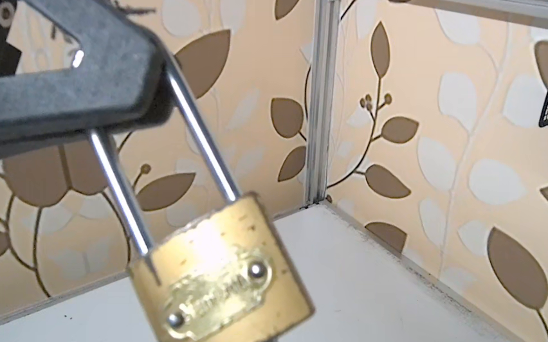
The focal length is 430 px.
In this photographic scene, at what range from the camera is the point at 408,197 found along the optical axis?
0.74 m

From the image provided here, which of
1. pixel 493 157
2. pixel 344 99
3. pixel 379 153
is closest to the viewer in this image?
pixel 493 157

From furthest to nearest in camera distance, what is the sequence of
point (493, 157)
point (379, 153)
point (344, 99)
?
1. point (344, 99)
2. point (379, 153)
3. point (493, 157)

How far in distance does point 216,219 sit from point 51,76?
0.144 feet

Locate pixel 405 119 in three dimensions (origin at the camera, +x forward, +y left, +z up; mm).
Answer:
(715, -221, 79)

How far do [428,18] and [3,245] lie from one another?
2.292 feet

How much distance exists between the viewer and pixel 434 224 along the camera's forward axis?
0.70 meters

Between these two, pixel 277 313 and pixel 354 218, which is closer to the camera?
pixel 277 313

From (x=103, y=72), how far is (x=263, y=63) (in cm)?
71.3

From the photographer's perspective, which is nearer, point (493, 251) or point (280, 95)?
point (493, 251)

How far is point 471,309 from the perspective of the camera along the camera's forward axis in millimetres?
664

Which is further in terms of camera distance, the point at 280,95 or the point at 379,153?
the point at 280,95

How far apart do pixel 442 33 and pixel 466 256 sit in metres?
0.32

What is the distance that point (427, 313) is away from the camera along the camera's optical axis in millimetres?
634

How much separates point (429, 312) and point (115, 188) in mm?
638

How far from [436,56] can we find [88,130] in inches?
24.93

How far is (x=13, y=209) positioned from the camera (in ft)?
2.08

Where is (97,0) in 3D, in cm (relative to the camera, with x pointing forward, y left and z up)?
(9.2, 3.6, 3.3)

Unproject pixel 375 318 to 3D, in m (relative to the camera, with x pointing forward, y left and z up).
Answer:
(0.626, -0.151, -0.204)

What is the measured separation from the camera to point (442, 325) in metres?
0.61

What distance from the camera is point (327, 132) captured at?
0.88m

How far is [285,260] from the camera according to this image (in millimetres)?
83

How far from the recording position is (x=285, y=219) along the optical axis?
0.84 metres
